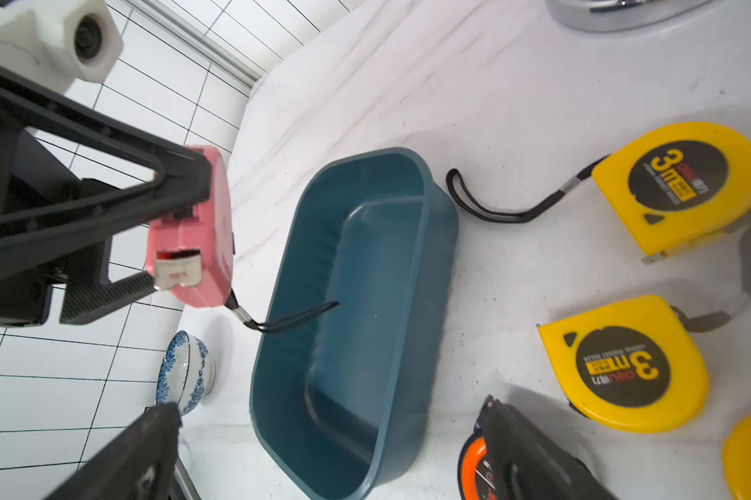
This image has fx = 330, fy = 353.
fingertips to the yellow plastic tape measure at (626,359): 15.5cm.
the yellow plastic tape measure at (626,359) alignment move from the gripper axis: 14.1cm right, 3.4cm down.
